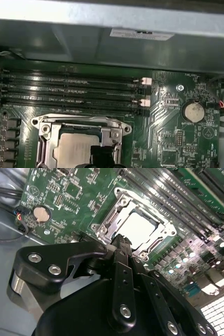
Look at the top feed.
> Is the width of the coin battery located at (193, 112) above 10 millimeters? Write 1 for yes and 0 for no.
1
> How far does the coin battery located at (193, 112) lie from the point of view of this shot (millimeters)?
roughly 198 millimeters
